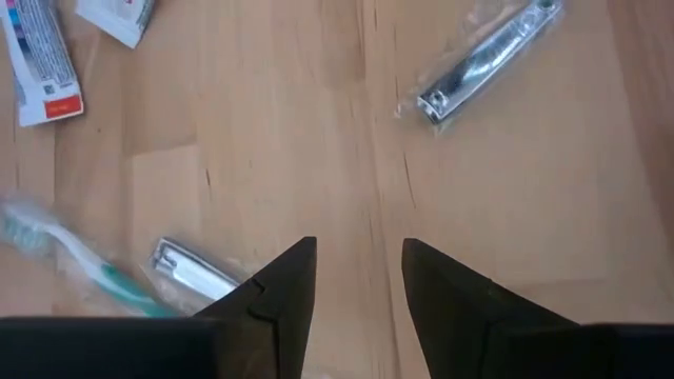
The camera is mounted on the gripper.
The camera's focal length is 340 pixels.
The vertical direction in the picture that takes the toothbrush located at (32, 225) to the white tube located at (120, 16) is up.
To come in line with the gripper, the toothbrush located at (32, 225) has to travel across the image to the right.
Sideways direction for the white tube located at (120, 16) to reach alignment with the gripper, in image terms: right.
